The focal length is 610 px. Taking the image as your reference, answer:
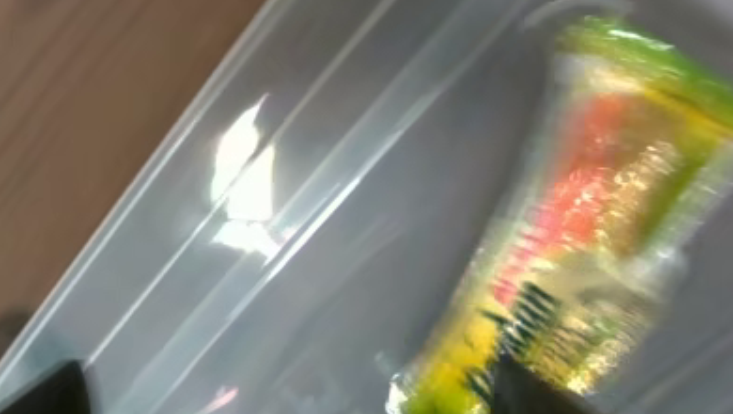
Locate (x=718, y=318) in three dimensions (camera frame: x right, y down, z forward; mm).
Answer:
(99, 32, 191)

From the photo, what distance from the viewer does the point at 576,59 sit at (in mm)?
199

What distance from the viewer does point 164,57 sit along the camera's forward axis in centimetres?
28.4

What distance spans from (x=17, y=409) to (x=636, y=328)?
0.574 ft

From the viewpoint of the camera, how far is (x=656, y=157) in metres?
0.180

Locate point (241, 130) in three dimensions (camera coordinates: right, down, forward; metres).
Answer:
(-0.035, -0.021, 0.168)

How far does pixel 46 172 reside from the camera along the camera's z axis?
12.43 inches

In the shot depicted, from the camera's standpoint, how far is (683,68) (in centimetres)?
18.7

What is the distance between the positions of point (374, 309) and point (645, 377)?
0.286 ft

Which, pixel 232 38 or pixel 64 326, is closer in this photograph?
pixel 64 326

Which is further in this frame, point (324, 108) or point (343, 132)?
point (343, 132)

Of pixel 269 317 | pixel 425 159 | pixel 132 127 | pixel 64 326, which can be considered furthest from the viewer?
pixel 132 127

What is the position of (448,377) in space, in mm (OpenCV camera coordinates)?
(25, 54, 200)

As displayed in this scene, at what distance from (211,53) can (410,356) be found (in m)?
0.159

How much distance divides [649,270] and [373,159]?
9.7cm

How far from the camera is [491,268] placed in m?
0.197

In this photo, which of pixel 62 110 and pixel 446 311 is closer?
pixel 446 311

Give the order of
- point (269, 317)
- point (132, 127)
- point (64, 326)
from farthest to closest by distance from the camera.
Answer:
point (132, 127) → point (269, 317) → point (64, 326)

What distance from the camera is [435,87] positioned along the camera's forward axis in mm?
225

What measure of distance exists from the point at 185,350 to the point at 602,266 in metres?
0.174

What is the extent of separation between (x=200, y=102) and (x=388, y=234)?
0.102 metres

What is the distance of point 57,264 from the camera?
1.015 feet

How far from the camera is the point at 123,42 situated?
29.6 cm
